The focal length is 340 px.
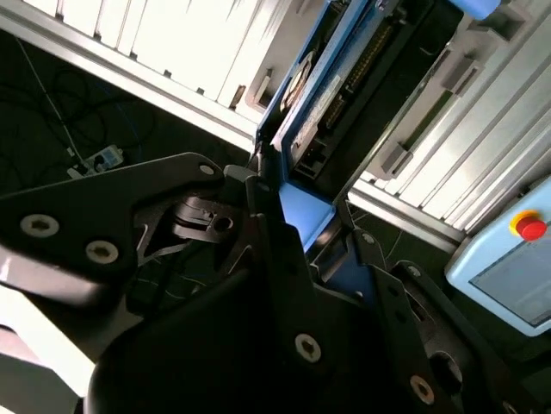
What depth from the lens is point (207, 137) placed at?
4.239 feet

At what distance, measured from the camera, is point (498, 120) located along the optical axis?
0.40 meters

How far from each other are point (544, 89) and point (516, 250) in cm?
20.4

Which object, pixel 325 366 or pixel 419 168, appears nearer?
pixel 325 366

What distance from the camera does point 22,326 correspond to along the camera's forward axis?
0.06 meters

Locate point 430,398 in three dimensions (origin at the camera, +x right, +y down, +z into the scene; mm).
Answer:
(32, 39, 68)

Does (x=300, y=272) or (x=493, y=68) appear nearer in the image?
(x=300, y=272)

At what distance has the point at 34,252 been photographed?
0.06 meters

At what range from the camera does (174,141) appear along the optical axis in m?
1.30

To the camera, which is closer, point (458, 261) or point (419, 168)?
point (419, 168)

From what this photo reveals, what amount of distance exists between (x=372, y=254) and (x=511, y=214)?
400 mm

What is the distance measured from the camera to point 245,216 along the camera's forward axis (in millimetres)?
105

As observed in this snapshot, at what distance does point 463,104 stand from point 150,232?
1.340 ft

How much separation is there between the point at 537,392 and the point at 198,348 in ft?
8.70

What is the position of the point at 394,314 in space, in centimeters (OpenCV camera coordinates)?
(3.1, 2.8, 8.6)

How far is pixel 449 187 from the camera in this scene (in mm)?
443

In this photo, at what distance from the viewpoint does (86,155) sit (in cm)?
133.3

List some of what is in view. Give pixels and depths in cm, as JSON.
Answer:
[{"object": "disk", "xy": [344, 78], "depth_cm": 11.8}]
